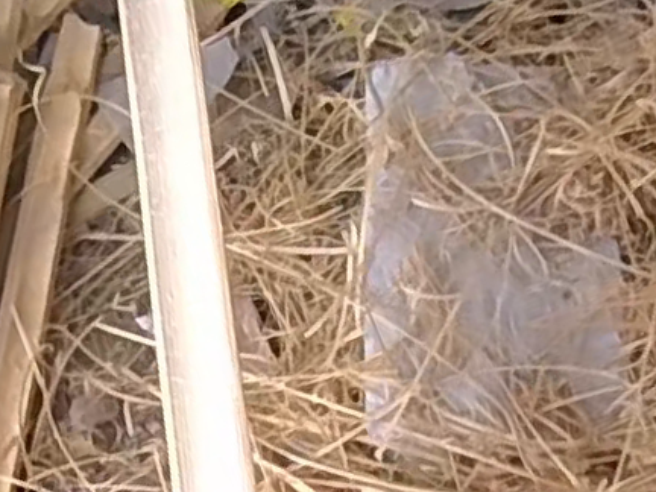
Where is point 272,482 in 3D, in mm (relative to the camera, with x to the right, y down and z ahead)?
(-42, 178, 714)

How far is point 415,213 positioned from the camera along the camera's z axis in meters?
0.767

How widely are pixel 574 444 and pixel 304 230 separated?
0.962ft

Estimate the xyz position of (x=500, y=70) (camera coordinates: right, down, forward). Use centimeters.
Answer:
(14.7, -15.0, 85.4)

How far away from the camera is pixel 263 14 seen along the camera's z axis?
986mm

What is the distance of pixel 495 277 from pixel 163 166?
16.45 inches

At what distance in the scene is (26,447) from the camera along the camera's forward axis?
74.5 cm

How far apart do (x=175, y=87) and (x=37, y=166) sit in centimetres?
52.3

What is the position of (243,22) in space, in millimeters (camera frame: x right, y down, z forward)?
(-84, -219, 965)

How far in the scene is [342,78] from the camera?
0.947 meters

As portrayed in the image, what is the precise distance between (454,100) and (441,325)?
0.191 metres

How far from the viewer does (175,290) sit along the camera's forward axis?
0.354 metres

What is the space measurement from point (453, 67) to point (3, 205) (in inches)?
15.90

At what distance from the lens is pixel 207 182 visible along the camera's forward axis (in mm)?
364

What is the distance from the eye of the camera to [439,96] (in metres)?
0.813

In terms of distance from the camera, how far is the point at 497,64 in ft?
2.805

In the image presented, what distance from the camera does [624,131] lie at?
0.773 m

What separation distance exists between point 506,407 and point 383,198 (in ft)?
0.650
